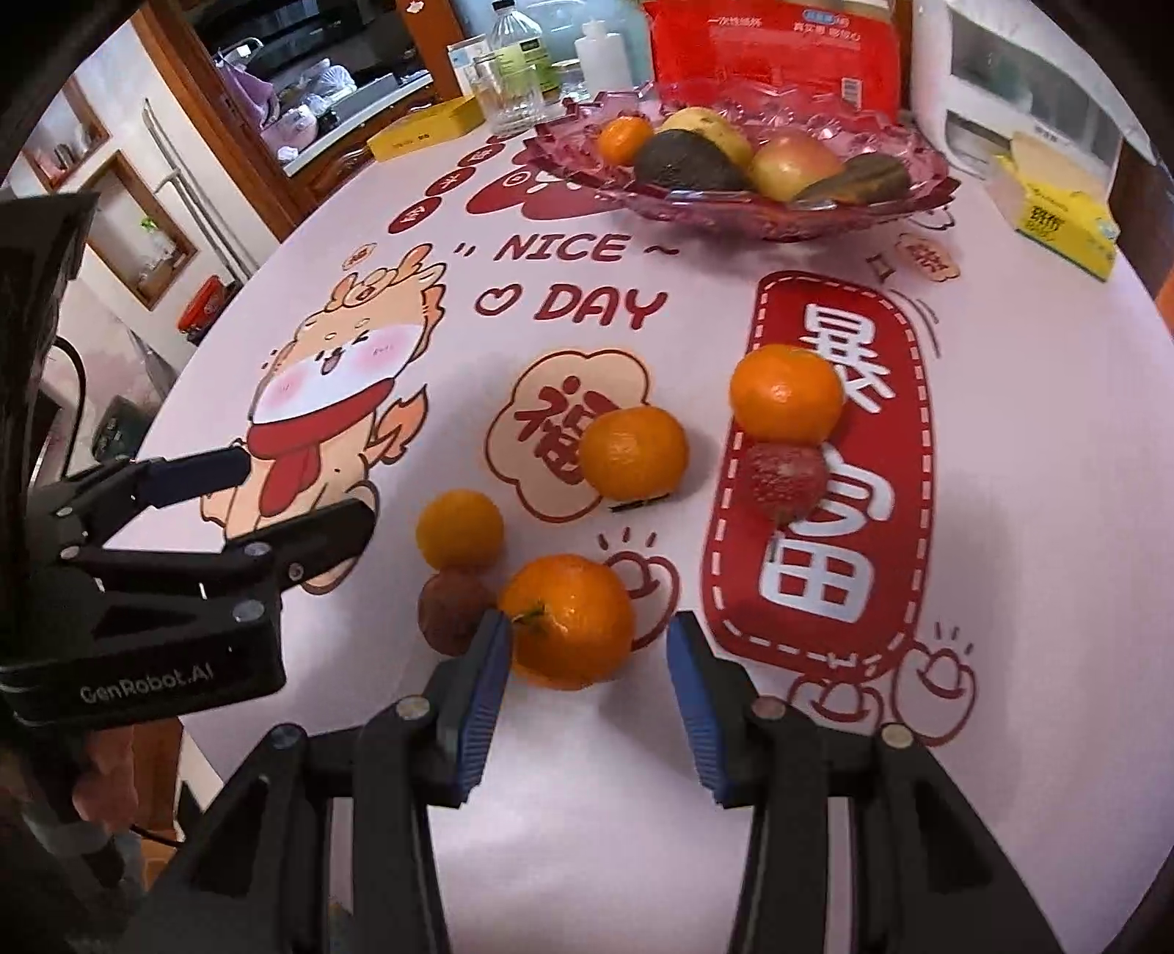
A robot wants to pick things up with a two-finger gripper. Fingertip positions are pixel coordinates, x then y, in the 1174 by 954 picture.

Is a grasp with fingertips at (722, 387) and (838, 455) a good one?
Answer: Yes

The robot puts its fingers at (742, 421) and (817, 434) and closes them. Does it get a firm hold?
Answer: No

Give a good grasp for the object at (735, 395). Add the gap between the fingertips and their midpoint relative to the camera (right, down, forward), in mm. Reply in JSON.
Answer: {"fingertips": [[677, 407], [878, 451]], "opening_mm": 87, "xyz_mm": [77, -31, 166]}

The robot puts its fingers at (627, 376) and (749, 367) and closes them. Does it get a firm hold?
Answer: No

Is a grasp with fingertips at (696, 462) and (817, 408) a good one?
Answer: No

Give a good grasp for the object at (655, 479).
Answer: [[553, 503], [729, 456]]

